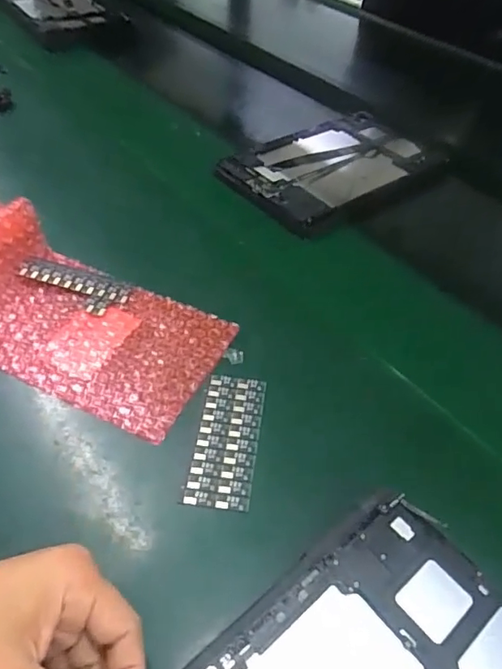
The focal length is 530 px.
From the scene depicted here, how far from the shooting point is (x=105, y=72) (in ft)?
2.437

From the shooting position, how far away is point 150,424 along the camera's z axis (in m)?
0.357

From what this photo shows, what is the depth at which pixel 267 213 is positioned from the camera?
0.530m

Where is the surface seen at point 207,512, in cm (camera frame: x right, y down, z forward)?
(-2.7, 10.8, 32.1)

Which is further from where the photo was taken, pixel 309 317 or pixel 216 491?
pixel 309 317

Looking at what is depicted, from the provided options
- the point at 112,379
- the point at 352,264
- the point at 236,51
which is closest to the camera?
the point at 112,379

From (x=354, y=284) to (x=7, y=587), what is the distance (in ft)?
1.115

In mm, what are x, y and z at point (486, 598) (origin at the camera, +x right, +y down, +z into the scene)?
(121, 135, 271)

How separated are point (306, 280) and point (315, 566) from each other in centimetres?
25.5

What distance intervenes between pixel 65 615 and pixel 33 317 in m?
0.250

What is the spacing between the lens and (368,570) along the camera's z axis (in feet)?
0.909

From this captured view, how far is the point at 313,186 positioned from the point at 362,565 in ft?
1.279

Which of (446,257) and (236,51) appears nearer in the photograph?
(446,257)

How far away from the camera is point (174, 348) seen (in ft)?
1.302

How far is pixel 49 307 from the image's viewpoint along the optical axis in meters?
0.421

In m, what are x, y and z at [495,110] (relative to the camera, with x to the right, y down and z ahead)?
(0.372, -0.341, 0.792)

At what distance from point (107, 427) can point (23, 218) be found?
0.198 metres

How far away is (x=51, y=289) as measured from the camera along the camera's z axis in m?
0.431

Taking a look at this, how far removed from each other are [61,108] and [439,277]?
51.2cm

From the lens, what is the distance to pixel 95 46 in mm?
793

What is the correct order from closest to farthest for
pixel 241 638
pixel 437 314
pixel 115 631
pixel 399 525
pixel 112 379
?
pixel 115 631 < pixel 241 638 < pixel 399 525 < pixel 112 379 < pixel 437 314

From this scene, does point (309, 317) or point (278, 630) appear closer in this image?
point (278, 630)

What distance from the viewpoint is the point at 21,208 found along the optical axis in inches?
17.05
